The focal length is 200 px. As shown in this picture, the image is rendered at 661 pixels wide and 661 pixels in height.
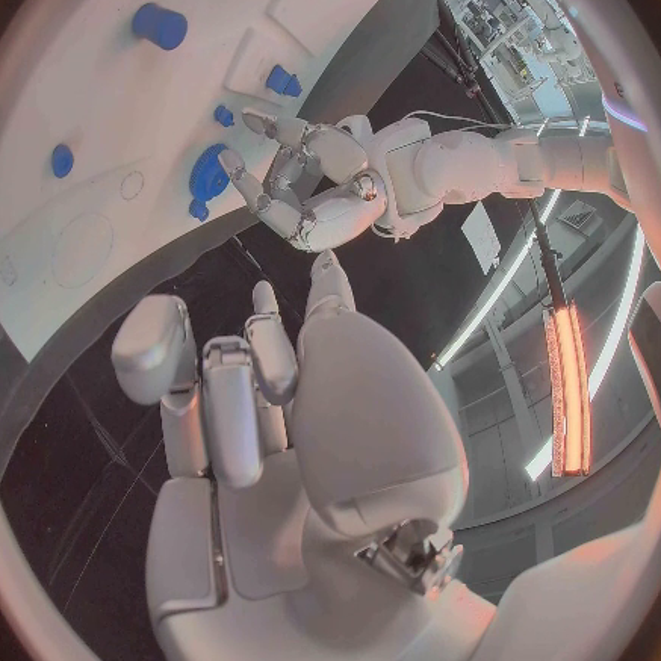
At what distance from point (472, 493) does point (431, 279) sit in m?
2.506

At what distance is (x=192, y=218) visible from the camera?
0.732ft

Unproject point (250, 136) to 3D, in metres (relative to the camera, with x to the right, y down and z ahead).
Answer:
(-0.103, -0.202, 0.208)

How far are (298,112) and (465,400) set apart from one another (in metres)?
3.420

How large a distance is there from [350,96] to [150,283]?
48.5 cm

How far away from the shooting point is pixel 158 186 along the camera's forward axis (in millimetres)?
136

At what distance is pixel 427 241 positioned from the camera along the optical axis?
98.0 cm

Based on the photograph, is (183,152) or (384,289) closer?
(183,152)

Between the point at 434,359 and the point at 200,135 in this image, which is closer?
the point at 200,135

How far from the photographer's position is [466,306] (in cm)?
106.3

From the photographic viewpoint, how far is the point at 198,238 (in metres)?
0.269

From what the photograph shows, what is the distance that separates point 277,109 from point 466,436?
3.353 metres

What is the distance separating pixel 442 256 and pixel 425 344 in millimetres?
404

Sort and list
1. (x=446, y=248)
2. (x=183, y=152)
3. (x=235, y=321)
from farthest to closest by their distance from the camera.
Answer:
(x=446, y=248)
(x=235, y=321)
(x=183, y=152)

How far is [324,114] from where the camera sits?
0.323 m

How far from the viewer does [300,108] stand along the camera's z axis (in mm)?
245

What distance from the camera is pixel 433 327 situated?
1084 millimetres

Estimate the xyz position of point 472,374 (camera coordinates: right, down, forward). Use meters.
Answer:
(2.240, 0.561, 2.776)

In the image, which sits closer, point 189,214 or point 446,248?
point 189,214

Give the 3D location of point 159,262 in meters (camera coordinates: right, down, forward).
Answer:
(-0.227, -0.072, 0.210)

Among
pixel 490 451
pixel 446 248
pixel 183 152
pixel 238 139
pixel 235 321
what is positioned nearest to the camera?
pixel 183 152

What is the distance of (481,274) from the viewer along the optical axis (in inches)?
40.60

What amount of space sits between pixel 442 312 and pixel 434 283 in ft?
0.467
